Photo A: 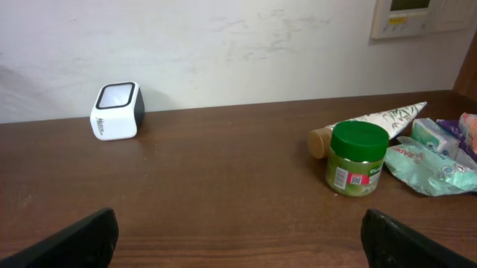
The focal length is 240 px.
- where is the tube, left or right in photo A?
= right
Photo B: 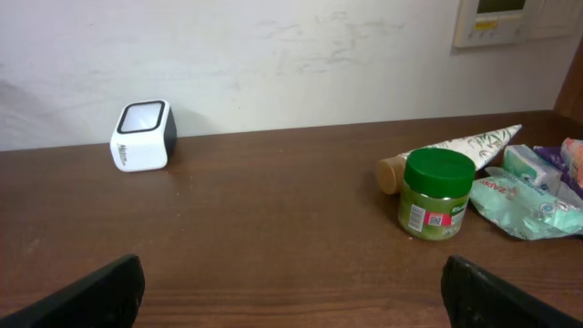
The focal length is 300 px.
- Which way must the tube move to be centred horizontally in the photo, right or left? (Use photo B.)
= left
